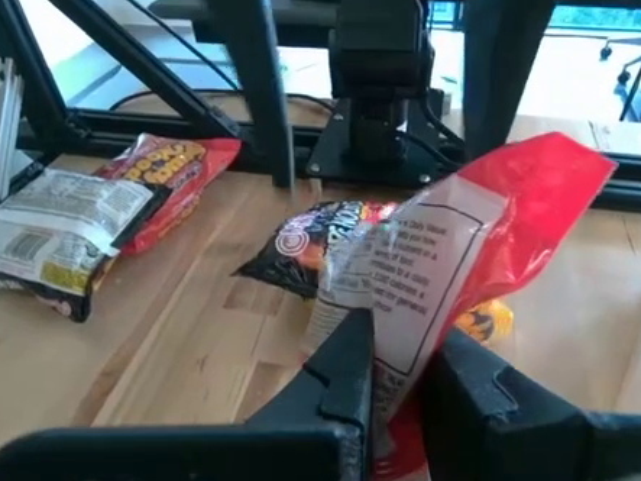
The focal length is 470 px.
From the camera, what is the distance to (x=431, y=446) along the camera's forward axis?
0.085m

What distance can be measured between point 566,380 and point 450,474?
10.71 inches

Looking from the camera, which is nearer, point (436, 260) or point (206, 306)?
point (436, 260)

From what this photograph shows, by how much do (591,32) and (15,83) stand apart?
3686 mm

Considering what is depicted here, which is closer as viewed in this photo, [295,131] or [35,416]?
[35,416]

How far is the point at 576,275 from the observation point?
370 millimetres

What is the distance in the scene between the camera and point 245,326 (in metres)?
0.350

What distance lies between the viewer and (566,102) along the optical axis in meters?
2.415

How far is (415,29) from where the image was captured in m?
0.365

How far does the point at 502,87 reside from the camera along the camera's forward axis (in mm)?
119

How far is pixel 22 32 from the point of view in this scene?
467mm

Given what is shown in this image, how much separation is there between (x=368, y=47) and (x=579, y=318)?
265mm

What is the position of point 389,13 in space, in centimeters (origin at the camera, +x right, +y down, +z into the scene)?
(5.5, -17.7, 36.5)

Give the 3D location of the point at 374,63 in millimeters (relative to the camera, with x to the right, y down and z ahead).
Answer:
(44, -144, 380)

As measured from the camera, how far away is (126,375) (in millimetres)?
324

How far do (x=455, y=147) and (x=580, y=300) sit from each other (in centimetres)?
21.0

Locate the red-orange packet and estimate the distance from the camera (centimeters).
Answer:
[388,319], 9.0 centimeters

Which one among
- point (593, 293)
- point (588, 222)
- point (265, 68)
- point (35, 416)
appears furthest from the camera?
point (588, 222)
